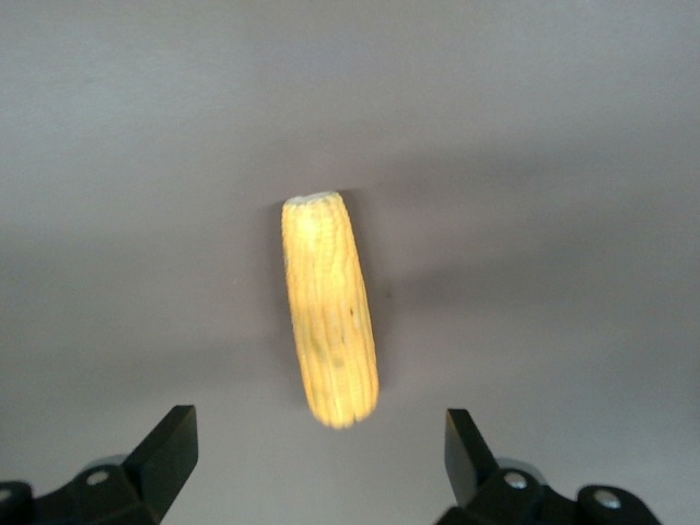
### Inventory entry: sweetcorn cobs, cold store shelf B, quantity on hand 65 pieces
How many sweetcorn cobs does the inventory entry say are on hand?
The entry lists 65 pieces on hand.

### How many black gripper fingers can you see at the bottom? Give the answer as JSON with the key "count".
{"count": 2}

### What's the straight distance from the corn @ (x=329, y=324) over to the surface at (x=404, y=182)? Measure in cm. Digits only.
10.2

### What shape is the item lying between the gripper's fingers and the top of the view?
A long, slightly tapered cylinder

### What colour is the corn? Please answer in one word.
Yellow

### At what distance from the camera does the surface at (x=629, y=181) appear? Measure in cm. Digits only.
28.2

